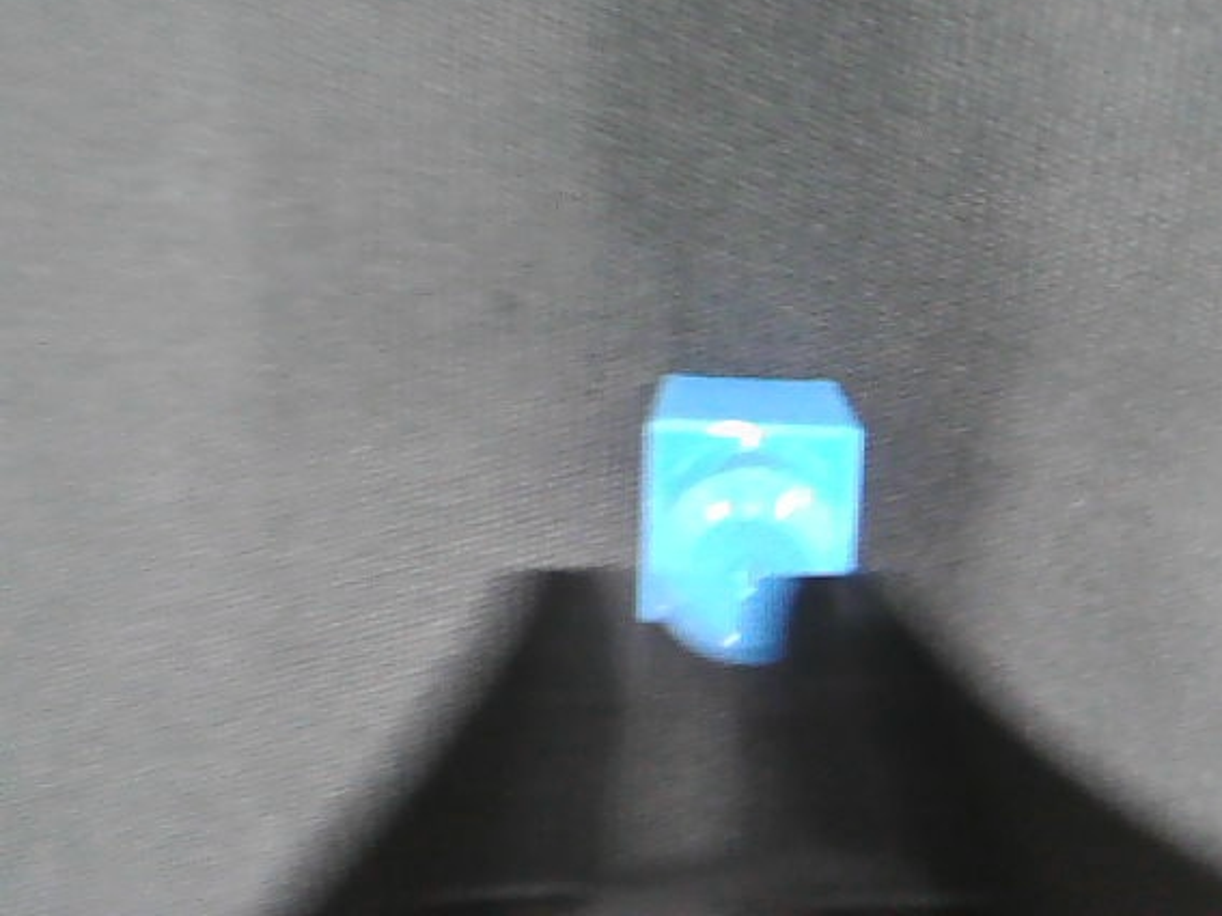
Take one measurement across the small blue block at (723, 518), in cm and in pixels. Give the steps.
Real size ≈ 3.2 cm
Edges: (641, 515), (858, 525)
Size in the image = √((858 - 641)² + (525 - 515)²) = 217 px
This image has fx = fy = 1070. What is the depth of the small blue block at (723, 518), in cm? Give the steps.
Distance from the camera = focal length · real size / size in the image = 1070 · 3.2 / 217 = 15.8 cm
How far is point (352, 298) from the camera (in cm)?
19.2
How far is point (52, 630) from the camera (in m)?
0.202
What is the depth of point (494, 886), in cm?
6.7
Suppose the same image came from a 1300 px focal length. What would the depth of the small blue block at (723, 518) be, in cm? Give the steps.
Distance from the camera = focal length · real size / size in the image = 1300 · 3.2 / 217 = 19.2 cm
